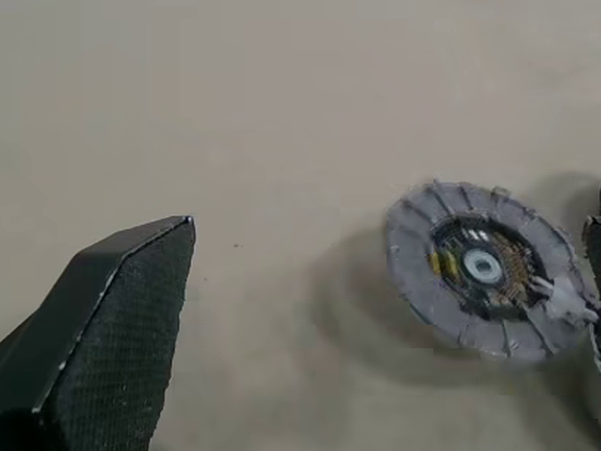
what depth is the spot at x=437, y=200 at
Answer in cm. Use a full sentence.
Along the camera's viewing axis, the spot at x=437, y=200 is 23.3 centimetres out.
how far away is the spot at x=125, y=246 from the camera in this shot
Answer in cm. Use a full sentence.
From the lens, the spot at x=125, y=246 is about 8.2 centimetres away.
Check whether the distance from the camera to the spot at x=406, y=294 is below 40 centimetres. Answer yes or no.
yes
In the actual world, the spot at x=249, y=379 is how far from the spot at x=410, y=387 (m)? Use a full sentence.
The segment joining the spot at x=249, y=379 and the spot at x=410, y=387 has a length of 0.059 metres.
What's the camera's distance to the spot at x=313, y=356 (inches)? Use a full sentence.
The estimated depth of the spot at x=313, y=356 from the camera is 8.7 inches.
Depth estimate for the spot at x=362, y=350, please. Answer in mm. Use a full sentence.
In this image, the depth of the spot at x=362, y=350 is roughly 223 millimetres.
